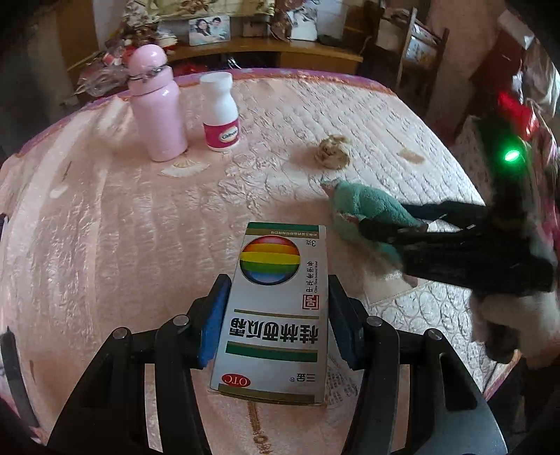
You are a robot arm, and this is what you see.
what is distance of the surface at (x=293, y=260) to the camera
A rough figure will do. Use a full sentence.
The surface at (x=293, y=260) is at a depth of 11 cm.
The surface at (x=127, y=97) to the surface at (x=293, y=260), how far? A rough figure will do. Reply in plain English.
Straight-line distance, the surface at (x=127, y=97) to the surface at (x=293, y=260): 62 cm.
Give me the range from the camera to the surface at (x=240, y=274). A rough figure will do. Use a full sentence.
Seen from the camera, the surface at (x=240, y=274) lies at a depth of 11 cm.
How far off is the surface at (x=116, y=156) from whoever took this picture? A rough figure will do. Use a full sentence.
The camera sees the surface at (x=116, y=156) at a depth of 27 cm.
